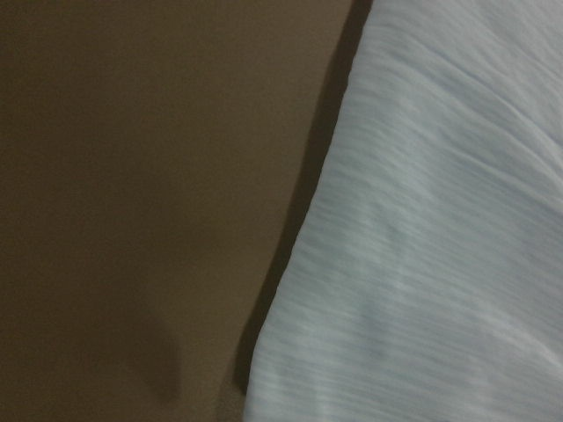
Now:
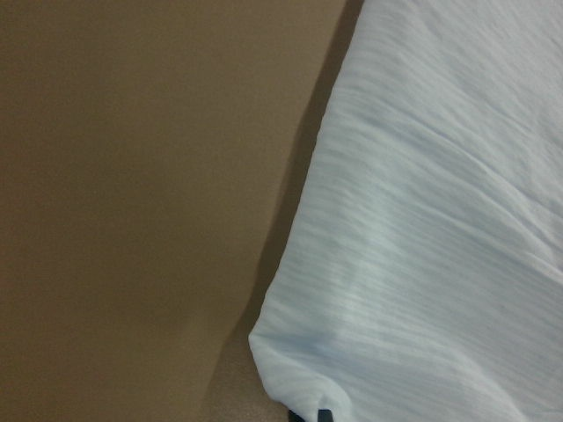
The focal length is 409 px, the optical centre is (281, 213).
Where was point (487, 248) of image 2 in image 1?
[517, 194]
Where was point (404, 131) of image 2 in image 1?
[435, 71]
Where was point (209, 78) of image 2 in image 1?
[238, 11]
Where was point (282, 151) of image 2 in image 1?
[312, 89]
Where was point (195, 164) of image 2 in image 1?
[224, 100]
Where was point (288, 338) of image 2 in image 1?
[320, 280]
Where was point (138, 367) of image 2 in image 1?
[167, 308]
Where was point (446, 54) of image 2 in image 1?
out of view
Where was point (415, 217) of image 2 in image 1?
[446, 161]
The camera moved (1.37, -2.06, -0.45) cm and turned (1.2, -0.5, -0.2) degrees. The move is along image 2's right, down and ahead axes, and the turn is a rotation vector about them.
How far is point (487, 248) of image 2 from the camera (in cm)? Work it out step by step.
Match in image 1: (517, 194)
Lens distortion: small
Corrected for the turn = (517, 194) rotated by (-1.2, 0.5, 0.2) degrees = (522, 203)
Shift in y = 203 - 248 = -45 px
Pixels from centre = 203 - 213 = -10 px
Depth = (focal length · move down - pixels from centre · move ahead) / shift = (409 · (-2.06) - (-10) · (-0.45)) / (-45) = (-842.54 - 4.5) / (-45) = -847.04 / (-45) = 18.8 cm
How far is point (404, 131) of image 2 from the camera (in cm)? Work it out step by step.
Match in image 1: (435, 71)
Lens distortion: small
Corrected for the turn = (435, 71) rotated by (-1.2, 0.5, 0.2) degrees = (438, 81)
Shift in y = 81 - 131 = -50 px
Pixels from centre = 81 - 213 = -132 px
Depth = (focal length · move down - pixels from centre · move ahead) / shift = (409 · (-2.06) - (-132) · (-0.45)) / (-50) = (-842.54 - 59.4) / (-50) = -901.94 / (-50) = 18.0 cm
